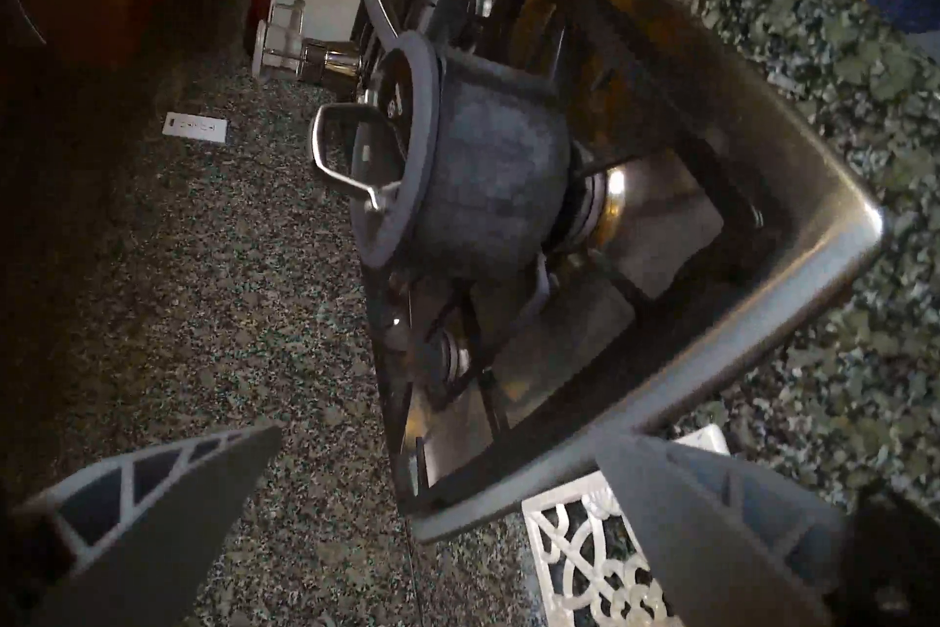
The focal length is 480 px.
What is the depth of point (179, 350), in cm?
60.4
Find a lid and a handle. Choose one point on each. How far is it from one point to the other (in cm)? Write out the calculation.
Lid: pixel (407, 75), depth ≈ 27.3 cm
Handle: pixel (380, 197), depth ≈ 28.5 cm
Offset in the image plane ≈ 7.2 cm
Depth offset = 28.5 - 27.3 = 1.2 cm
Distance = sqrt(offset in the image plane^2 + depth offset^2) = sqrt(7.2^2 + 1.2^2) = 7.3 cm
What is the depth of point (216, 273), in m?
0.694
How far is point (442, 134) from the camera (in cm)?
24.6
